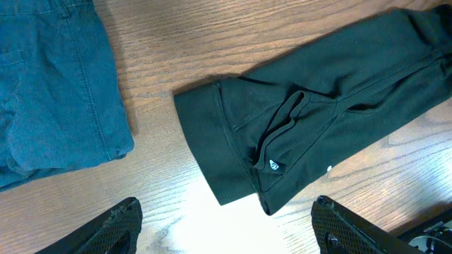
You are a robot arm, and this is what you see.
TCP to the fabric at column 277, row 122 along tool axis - 26 cm
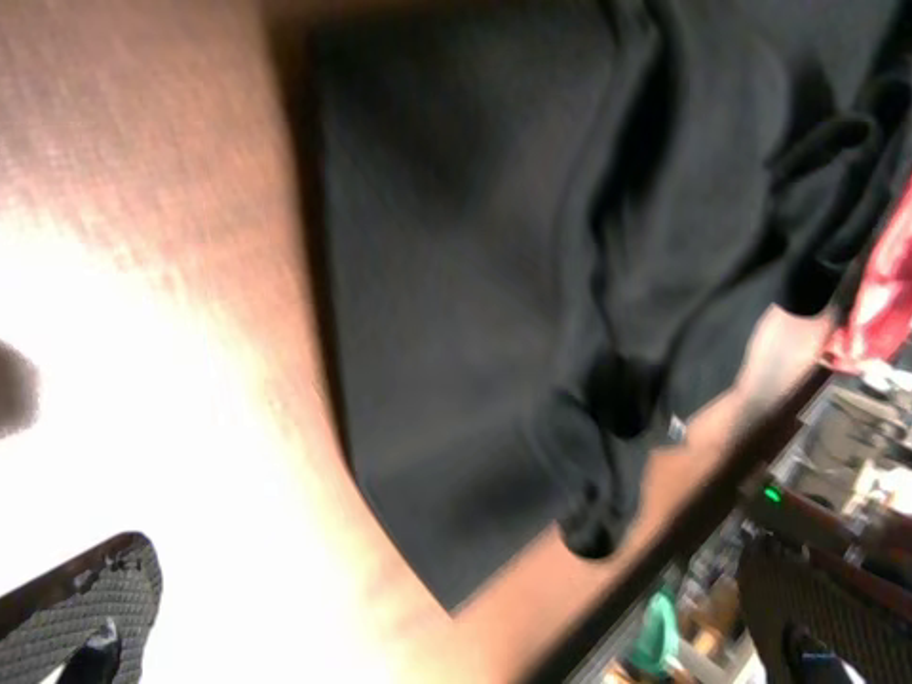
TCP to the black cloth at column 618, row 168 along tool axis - 10 cm
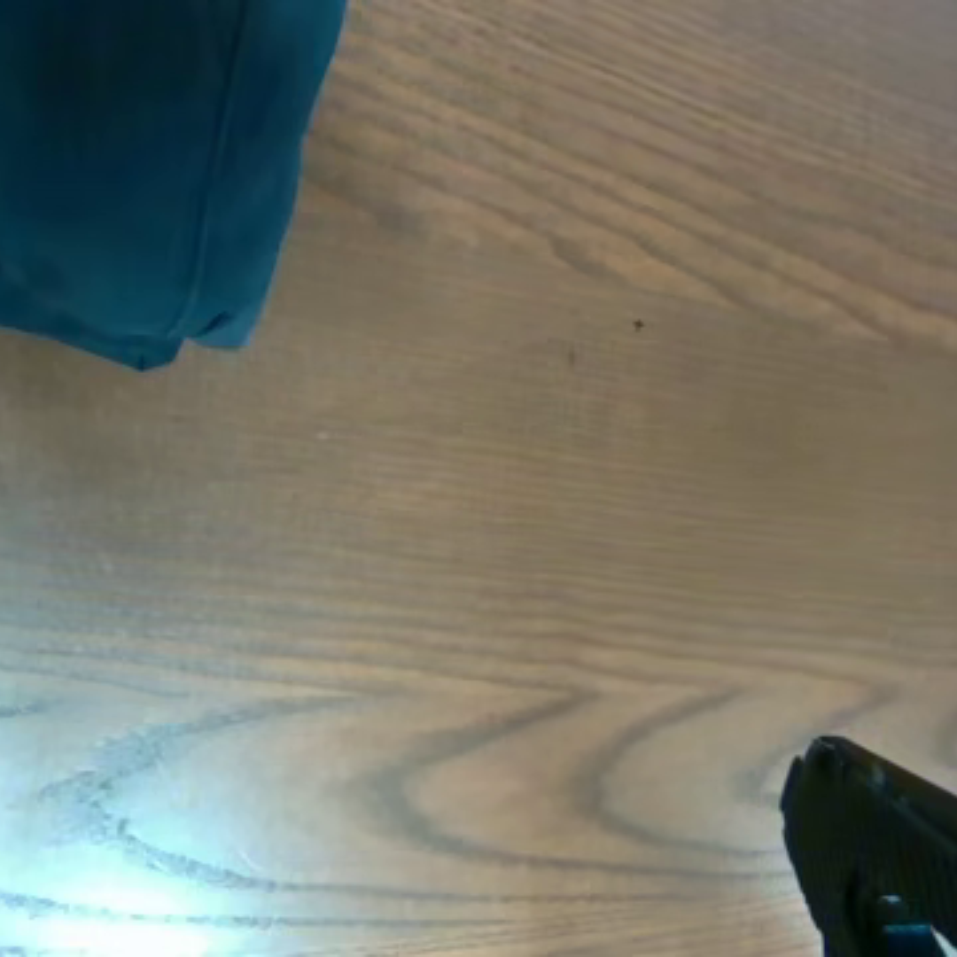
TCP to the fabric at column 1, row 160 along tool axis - 14 cm
